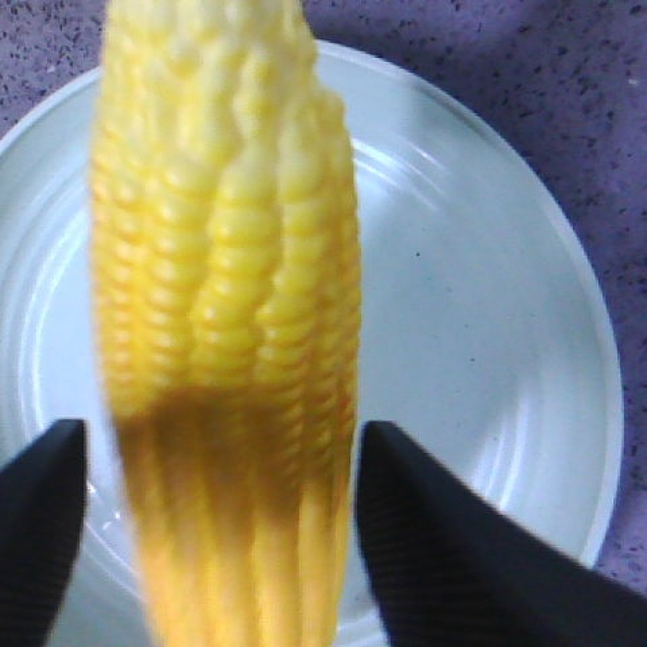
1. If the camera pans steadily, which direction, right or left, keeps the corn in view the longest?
Left
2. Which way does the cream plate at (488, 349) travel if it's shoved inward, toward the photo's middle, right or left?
Left
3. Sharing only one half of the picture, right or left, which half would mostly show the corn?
Left
